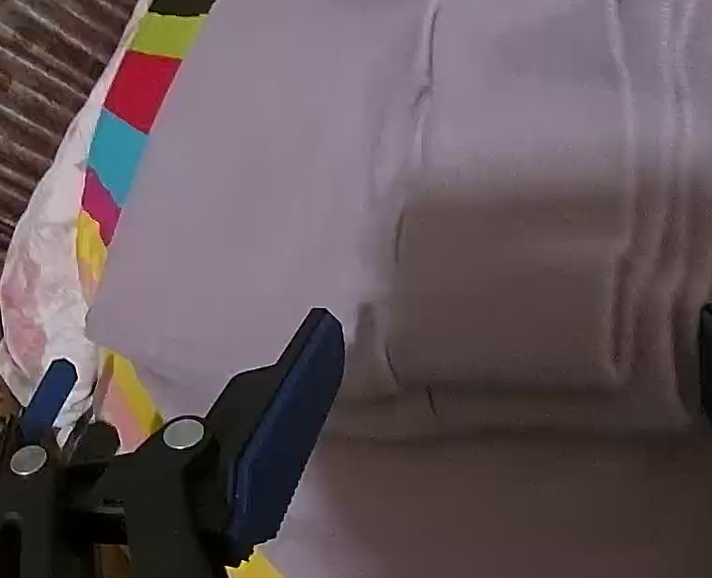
What distance separates the spot at pixel (360, 39) from the camera? No need to be exact. Write numbers in words.
Answer: one hundred ninety-one millimetres
For the spot at pixel (124, 389) and the spot at pixel (605, 268), whose distance to the camera is larger?
Answer: the spot at pixel (124, 389)
Which of the spot at pixel (336, 47) or the spot at pixel (473, 450) is the shorter distance from the camera?
Answer: the spot at pixel (473, 450)
Find the distance between the spot at pixel (68, 164) and the camera. No need to be exact. Write numbers in words.
Answer: eight hundred ninety-four millimetres
quick q: the spot at pixel (650, 6) under 200 millimetres from the cam? Return a boolean.
Answer: true
